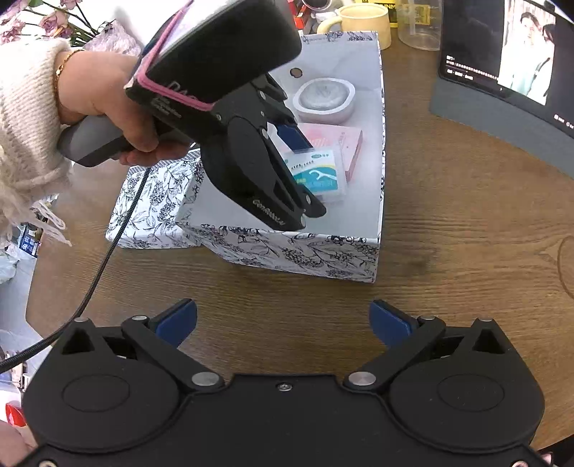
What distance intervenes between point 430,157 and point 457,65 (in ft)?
0.558

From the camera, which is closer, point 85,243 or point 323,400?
point 323,400

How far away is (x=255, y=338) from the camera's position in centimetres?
24.0

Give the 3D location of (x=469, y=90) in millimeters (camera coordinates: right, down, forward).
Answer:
(247, -220, 258)

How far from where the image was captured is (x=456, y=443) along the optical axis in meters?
0.034

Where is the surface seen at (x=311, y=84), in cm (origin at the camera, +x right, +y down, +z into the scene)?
(2.7, -21.0, 29.2)

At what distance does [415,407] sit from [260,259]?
18.9cm

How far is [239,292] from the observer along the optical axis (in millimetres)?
260

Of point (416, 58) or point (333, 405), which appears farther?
point (416, 58)

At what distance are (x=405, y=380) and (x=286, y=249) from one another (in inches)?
5.23

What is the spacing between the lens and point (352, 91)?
0.868 ft

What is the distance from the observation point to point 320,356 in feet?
0.717

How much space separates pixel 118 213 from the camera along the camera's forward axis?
29.8 centimetres

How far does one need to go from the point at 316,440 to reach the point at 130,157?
6.56 inches

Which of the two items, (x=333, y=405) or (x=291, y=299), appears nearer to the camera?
(x=333, y=405)

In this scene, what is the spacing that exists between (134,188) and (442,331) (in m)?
0.362

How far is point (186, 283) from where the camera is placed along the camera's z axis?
0.282m

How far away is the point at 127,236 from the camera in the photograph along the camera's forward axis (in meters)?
0.276

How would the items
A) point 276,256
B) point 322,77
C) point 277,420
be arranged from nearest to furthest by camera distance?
point 277,420 → point 276,256 → point 322,77

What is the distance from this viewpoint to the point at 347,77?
28.2cm

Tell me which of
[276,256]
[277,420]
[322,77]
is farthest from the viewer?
[322,77]

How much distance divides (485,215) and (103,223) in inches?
21.20

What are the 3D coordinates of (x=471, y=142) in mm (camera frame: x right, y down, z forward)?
(207, -123, 237)
